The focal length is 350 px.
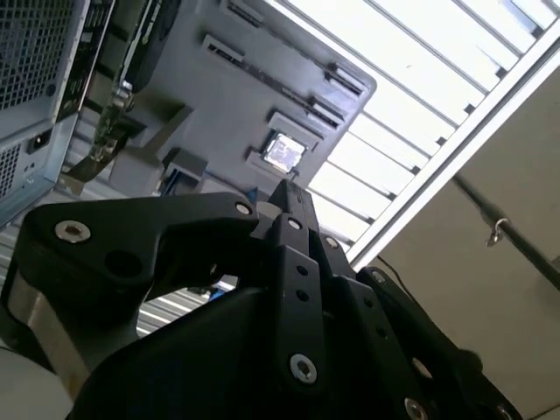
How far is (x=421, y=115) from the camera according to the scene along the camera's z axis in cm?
35.2

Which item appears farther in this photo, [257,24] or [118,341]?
[257,24]

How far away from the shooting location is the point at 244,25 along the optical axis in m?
0.303

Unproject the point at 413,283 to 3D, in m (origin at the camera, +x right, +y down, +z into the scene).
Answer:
(0.600, 0.330, 1.544)

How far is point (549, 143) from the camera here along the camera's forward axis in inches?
46.92

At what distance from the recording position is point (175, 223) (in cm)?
8.9

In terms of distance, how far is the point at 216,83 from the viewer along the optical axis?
329 mm

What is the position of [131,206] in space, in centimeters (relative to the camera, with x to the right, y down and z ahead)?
(-3.7, -0.1, 8.7)

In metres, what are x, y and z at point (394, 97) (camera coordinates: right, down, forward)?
(0.114, -0.111, 0.343)

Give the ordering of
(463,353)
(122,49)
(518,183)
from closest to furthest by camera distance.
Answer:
(463,353) → (122,49) → (518,183)

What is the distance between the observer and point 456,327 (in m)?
1.688

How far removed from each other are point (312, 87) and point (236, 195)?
9.60 inches

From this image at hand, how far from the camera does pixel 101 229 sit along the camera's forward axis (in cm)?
7.5

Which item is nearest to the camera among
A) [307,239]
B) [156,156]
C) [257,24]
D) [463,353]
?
[463,353]

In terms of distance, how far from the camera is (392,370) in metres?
0.071

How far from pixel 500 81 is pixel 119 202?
37.6 cm

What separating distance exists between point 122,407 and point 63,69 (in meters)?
0.305

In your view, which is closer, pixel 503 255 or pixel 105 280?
pixel 105 280

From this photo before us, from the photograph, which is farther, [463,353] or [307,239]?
[307,239]

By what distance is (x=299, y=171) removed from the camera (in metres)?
0.375

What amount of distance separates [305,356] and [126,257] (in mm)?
42

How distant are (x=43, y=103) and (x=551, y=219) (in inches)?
65.79

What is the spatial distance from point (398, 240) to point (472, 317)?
2.074 feet
